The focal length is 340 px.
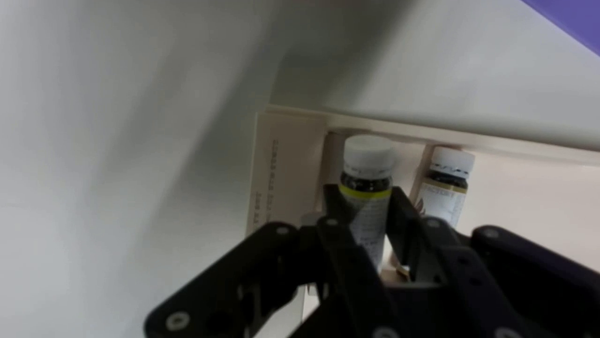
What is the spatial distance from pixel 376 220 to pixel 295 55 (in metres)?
0.106

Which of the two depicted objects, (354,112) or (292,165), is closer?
(292,165)

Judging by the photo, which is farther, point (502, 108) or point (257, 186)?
point (502, 108)

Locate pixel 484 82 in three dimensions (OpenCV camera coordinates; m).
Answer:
(0.110, -0.053, 0.208)

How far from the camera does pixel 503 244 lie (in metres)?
0.114

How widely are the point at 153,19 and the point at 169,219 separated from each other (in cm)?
11.3

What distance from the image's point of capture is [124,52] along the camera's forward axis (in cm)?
19.0

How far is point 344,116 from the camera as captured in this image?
20.2 cm

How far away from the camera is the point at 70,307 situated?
203 mm

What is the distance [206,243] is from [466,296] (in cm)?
15.6

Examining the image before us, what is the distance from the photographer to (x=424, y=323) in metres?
0.083

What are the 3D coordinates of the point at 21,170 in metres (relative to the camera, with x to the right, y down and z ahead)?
(-0.157, 0.000, 0.192)

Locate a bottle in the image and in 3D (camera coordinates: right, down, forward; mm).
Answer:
[369,206], at (29, 16, 151)

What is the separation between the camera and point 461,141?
210mm

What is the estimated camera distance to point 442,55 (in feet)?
0.669

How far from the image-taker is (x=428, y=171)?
0.203m

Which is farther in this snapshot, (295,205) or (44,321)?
(44,321)

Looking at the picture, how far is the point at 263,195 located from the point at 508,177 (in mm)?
151
